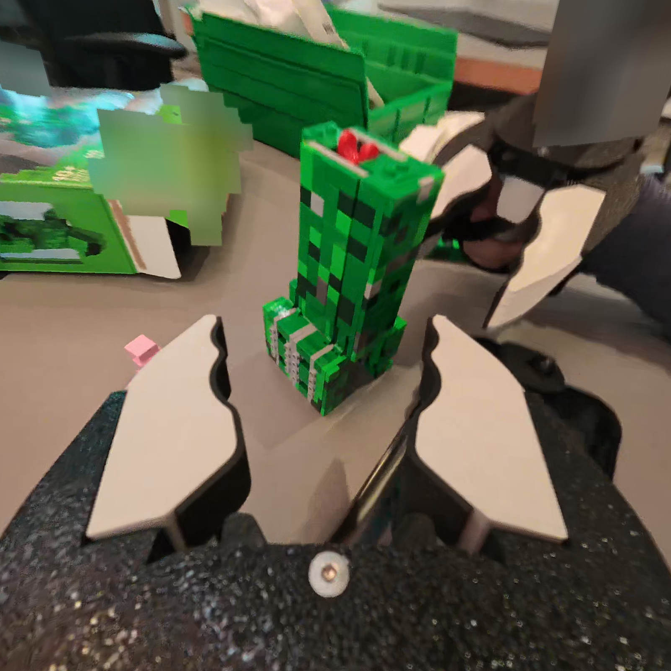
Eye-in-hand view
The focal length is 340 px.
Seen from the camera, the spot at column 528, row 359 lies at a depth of 24.8 cm.
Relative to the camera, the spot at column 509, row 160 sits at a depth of 20.4 cm.
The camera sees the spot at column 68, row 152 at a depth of 25.4 cm.
